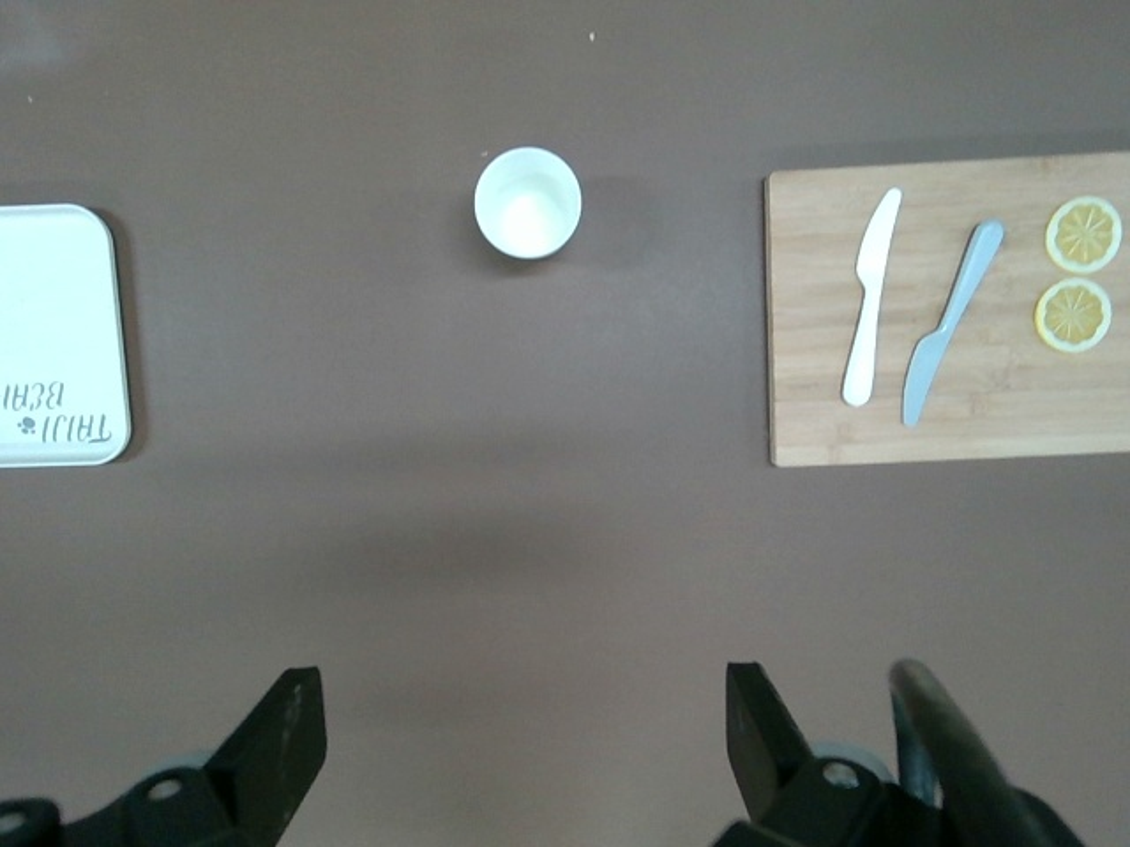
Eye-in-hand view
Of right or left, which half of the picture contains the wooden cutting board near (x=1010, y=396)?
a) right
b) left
a
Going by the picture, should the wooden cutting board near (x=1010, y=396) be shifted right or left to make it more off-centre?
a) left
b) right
b
